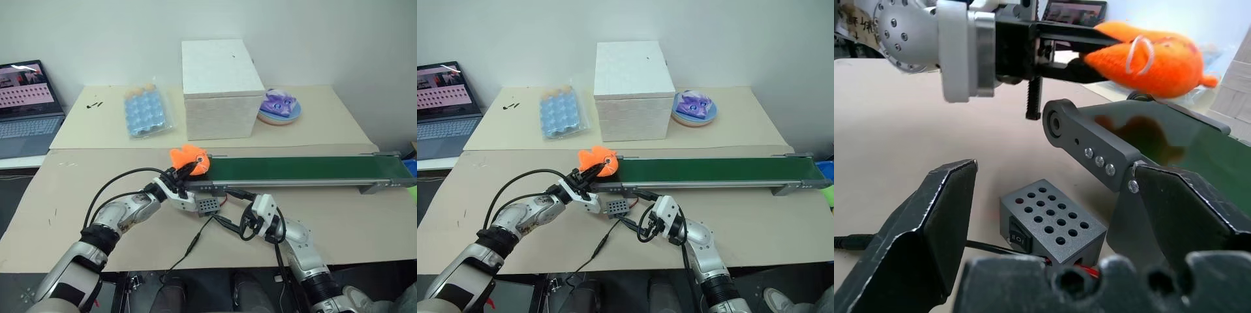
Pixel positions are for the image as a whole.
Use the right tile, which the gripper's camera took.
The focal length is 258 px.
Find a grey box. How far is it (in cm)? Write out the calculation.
Position in the image: (1052, 225)
Edge pixels: (1000, 203), (1103, 241)
Size in pixels = √((1103 − 1000)² + (241 − 203)²) = 110 px
True size ≈ 6.9 cm
Depth = focal length × true size ÷ size in pixels = 258 × 6.9 ÷ 110 = 16.2 cm
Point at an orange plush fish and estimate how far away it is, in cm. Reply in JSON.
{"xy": [1147, 55], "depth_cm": 14.4}
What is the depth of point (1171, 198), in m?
0.077
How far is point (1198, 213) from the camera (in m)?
0.065
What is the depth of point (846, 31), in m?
0.202
